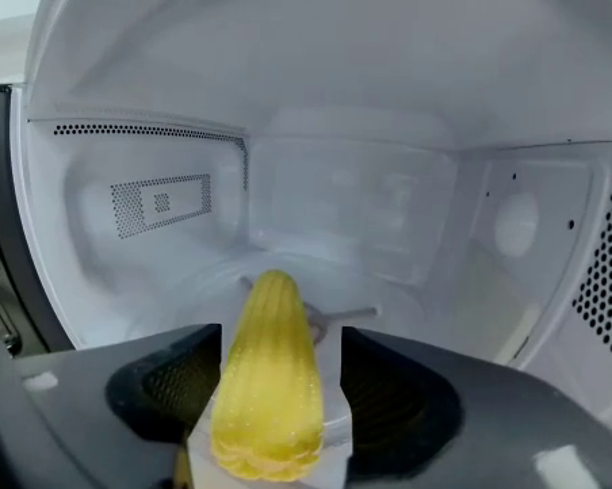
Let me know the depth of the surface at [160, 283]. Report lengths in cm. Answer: Approximately 20.2 centimetres.
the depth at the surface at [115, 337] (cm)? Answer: Approximately 13.4 centimetres.
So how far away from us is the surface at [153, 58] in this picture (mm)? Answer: Approximately 72 millimetres.
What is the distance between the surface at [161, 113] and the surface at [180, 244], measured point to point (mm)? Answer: Approximately 159 millimetres.
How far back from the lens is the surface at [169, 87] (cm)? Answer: Approximately 10.8 centimetres.
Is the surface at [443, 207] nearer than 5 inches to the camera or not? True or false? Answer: False.
